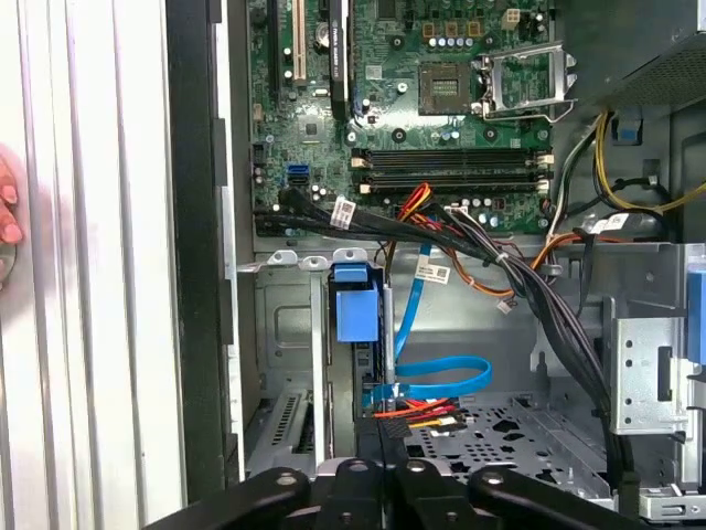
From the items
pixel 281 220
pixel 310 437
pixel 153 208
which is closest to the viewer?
pixel 310 437

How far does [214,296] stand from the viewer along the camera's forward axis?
20.5 centimetres

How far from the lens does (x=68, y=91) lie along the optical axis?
36.9cm

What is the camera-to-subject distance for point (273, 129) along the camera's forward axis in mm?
354

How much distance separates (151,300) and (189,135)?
22.1cm

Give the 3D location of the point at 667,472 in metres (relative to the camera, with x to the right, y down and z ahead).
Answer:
(0.171, 0.109, 0.234)

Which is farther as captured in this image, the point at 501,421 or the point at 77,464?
the point at 77,464

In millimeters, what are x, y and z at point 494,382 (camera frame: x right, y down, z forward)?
(127, 99, 385)

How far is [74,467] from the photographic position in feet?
1.266

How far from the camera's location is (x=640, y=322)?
0.220m

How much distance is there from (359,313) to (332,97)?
153 millimetres

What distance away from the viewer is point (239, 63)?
33.1 centimetres

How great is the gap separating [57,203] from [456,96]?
1.145 ft

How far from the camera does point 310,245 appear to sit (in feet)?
1.212

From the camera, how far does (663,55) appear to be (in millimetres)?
244

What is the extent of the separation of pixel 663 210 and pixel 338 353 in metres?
0.299

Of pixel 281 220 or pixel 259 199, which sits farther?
pixel 259 199

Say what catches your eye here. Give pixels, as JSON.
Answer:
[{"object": "blue cable", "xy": [441, 390]}]
